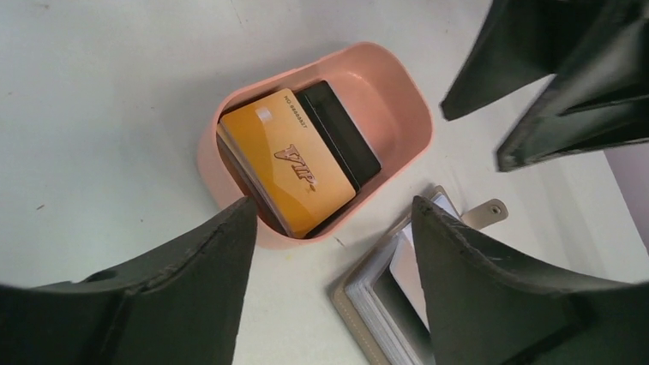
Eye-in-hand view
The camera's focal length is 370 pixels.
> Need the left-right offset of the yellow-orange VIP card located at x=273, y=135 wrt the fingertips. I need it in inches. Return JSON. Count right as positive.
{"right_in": -1.5}
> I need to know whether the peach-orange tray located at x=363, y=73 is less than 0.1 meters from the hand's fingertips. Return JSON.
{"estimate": false}
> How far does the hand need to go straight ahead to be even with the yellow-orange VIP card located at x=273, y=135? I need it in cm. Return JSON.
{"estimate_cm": 7.6}
